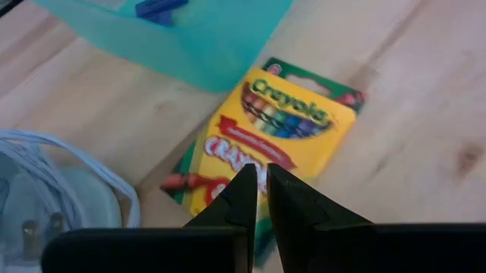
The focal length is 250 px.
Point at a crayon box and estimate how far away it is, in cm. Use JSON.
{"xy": [277, 124], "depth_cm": 14.3}
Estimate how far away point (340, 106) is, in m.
0.140
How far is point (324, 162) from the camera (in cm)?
13.3
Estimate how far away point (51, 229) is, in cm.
11.9
